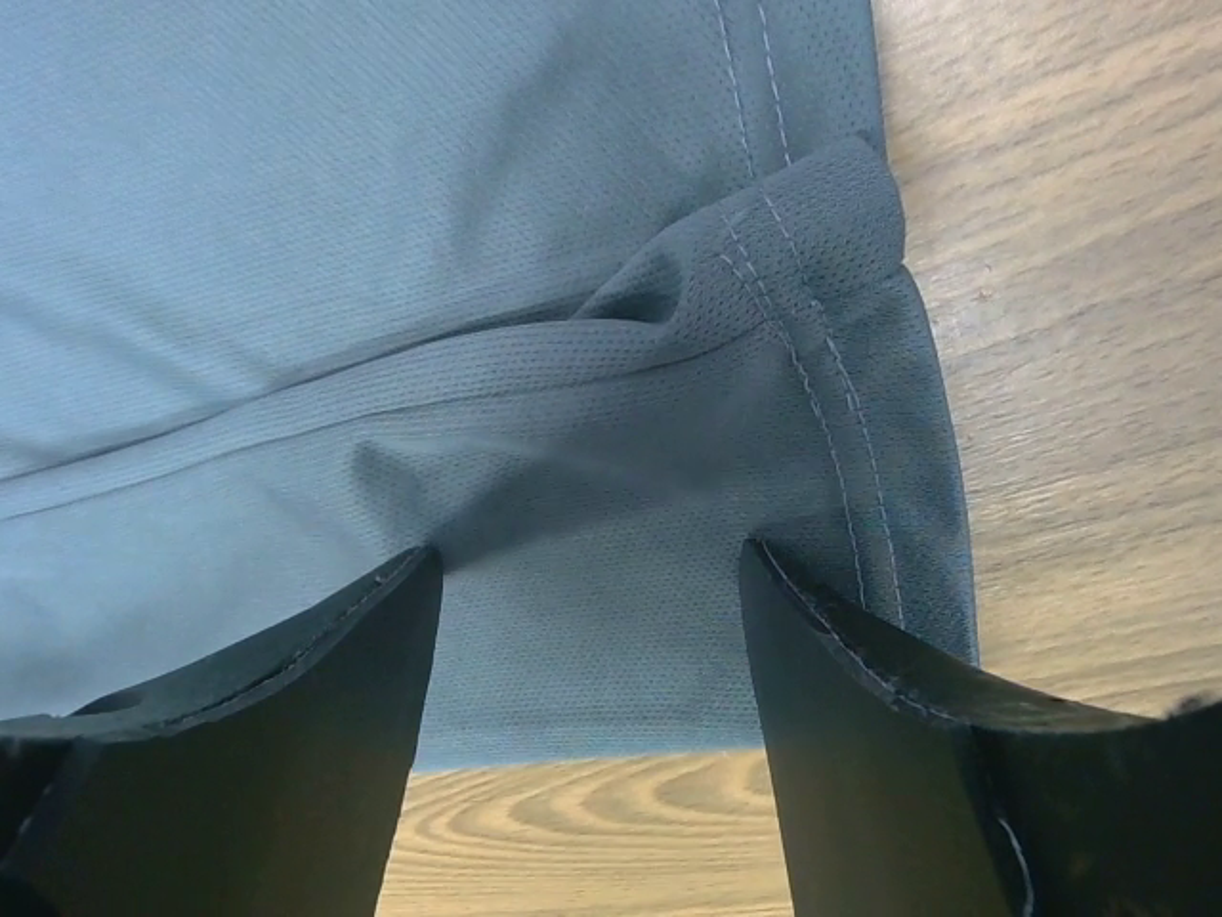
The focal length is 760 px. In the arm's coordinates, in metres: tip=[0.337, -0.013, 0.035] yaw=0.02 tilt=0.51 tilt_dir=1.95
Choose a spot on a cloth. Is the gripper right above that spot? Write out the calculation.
Cloth: at (527, 287)
Going straight down, the gripper lands at: (595, 546)
Offset right in the image ~ -0.011 m
Offset up in the image ~ 0.052 m
Image right, in the arm's axes = (cos(yaw), sin(yaw)) = (cos(0.02), sin(0.02)) = (1.000, 0.020)
Image up, in the arm's axes = (-sin(yaw), cos(yaw)) = (-0.020, 1.000)
Move = offset right * image right + offset up * image up = -0.011 * (1.000, 0.020) + 0.052 * (-0.020, 1.000) = (-0.012, 0.052) m
New position = tip + move = (0.337, -0.013) + (-0.012, 0.052) = (0.325, 0.039) m
Length of the move = sqrt((-0.012)**2 + 0.052**2) = 0.053 m
Lined up (within 0.02 m)? 0.053 >= 0.02, so no
